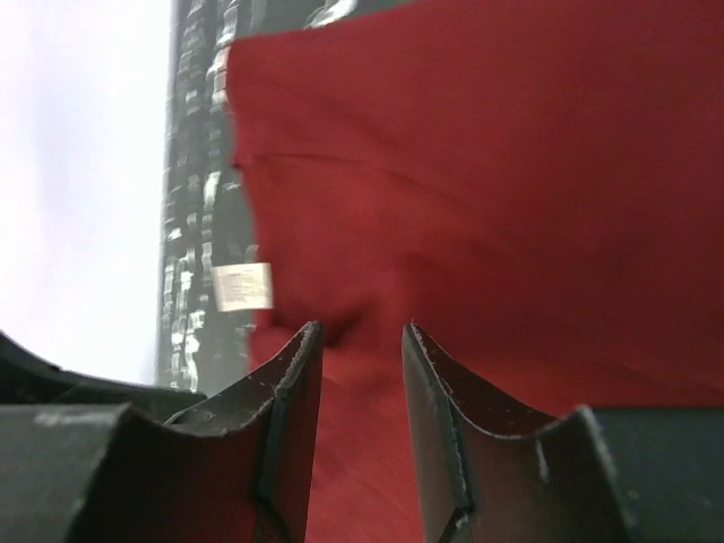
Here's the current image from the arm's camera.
<question>check: width of the white label at (242, 285) < 1.5 centimeters?</question>
<answer>no</answer>
<question>Which is the far one, the maroon t-shirt at (491, 172) or the white label at (242, 285)?</question>
<answer>the white label</answer>
